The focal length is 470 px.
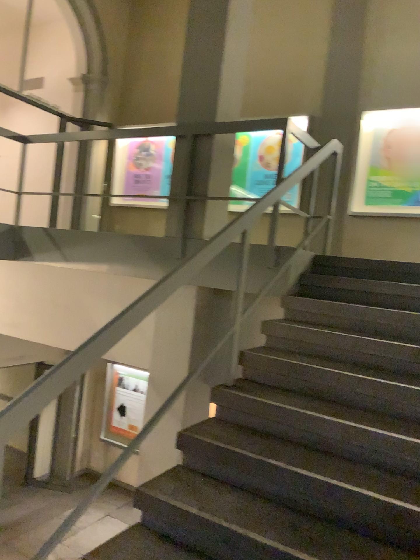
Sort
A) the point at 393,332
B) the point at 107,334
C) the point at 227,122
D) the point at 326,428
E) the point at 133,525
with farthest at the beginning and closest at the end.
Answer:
the point at 227,122 > the point at 393,332 > the point at 326,428 > the point at 133,525 > the point at 107,334

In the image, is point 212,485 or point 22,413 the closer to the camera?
point 22,413

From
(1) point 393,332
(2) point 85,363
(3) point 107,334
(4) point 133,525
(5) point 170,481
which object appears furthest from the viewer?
(1) point 393,332

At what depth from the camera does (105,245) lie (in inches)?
163

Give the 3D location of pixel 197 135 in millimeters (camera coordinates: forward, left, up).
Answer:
(3629, 96, 1075)

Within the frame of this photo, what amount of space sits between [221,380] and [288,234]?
129 cm

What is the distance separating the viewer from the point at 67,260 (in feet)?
13.8

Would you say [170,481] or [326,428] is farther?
[326,428]

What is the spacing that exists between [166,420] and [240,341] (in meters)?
0.84

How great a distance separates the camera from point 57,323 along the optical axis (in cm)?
478

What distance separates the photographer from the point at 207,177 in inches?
145

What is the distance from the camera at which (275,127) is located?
11.4 feet

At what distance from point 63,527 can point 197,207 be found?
2.60 metres

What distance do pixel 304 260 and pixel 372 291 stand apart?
23.4 inches

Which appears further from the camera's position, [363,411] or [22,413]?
[363,411]

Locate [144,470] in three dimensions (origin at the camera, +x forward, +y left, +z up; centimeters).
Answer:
(357, 50, -150)

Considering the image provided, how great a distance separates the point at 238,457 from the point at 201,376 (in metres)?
1.72

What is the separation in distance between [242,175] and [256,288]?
1045mm

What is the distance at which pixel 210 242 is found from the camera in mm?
2264

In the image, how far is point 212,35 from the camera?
3.61m

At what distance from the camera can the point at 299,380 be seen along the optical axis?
250cm

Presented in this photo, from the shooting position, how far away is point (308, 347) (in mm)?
2740

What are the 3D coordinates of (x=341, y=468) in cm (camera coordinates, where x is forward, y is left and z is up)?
(197, -56, -82)
